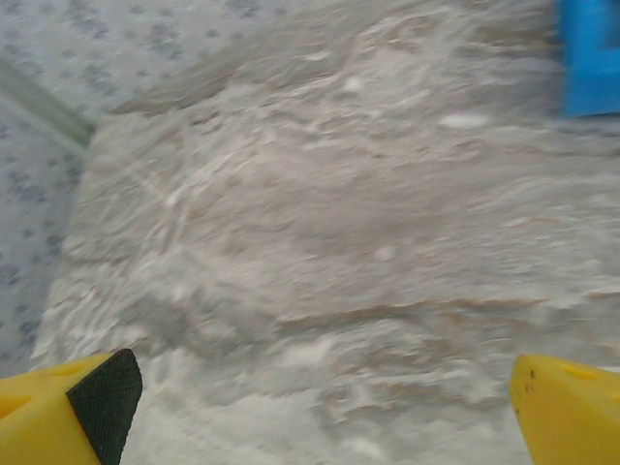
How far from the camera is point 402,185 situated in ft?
0.893

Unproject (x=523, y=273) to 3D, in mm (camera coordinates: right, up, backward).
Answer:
(118, -23, -212)

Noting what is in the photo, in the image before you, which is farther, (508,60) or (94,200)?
(94,200)

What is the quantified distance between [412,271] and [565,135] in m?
0.129

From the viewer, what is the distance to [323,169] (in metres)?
0.312

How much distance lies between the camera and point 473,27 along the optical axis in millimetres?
310

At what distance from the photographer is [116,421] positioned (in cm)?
8.5

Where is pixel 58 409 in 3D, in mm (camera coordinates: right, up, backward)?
(-46, -32, -68)

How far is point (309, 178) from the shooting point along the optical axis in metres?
0.314

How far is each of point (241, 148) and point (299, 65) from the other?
0.108m

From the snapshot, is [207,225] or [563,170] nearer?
[563,170]

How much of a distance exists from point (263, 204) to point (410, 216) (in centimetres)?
12.6

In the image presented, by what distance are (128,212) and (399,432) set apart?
1.126 feet

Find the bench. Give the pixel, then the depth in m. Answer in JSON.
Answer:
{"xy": [291, 243], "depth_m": 0.292}

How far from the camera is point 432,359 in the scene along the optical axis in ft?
0.698

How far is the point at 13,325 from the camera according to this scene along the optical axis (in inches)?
15.66

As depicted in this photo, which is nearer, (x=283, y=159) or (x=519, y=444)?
(x=519, y=444)

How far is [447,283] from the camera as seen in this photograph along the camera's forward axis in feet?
0.749
